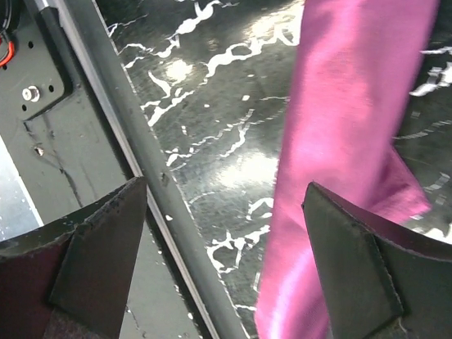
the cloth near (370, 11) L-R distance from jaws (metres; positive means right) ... 0.070
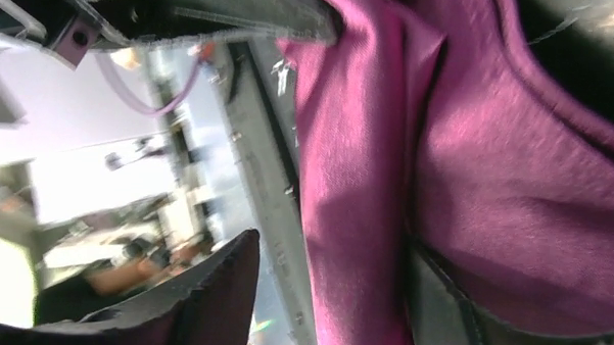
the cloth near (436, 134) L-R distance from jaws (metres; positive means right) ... 0.031
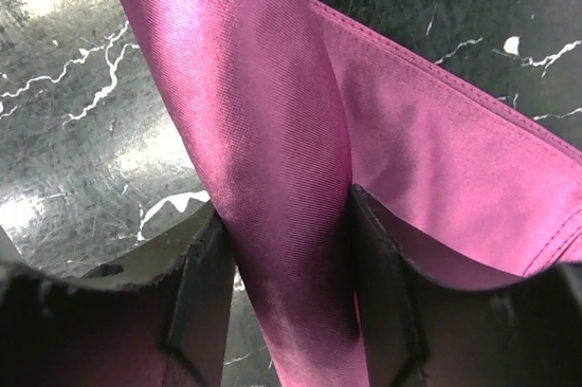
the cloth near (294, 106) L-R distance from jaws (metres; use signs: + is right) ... 0.001
